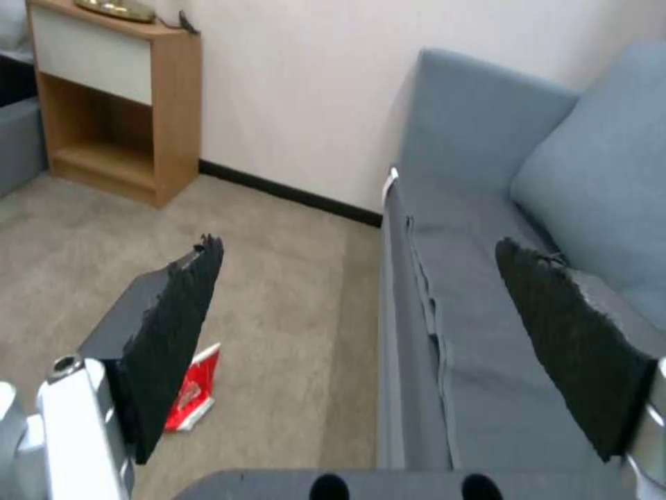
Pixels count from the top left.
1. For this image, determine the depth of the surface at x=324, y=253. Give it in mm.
1256 millimetres
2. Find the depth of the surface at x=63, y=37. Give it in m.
1.014 metres
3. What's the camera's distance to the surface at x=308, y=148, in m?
1.405 metres
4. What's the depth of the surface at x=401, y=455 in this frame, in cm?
44.6 centimetres
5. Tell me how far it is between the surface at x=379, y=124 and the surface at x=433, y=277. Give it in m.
0.837 metres
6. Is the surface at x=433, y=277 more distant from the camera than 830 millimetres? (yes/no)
no
